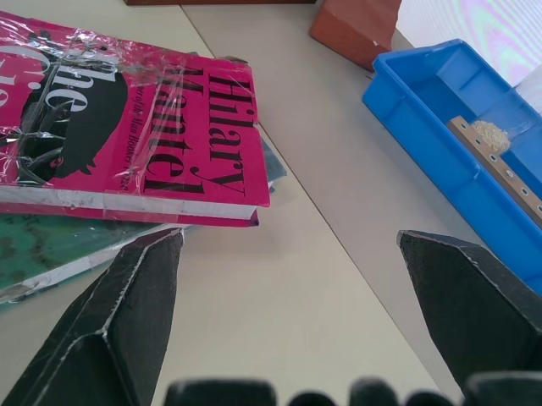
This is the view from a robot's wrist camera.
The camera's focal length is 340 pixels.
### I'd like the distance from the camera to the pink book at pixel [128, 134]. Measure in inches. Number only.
8.7

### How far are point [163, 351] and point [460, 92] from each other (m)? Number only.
0.604

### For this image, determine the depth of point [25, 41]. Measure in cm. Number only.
23.3

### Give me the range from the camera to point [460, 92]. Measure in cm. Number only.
53.6

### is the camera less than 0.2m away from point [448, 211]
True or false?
False.

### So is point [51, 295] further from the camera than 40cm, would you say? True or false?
False.

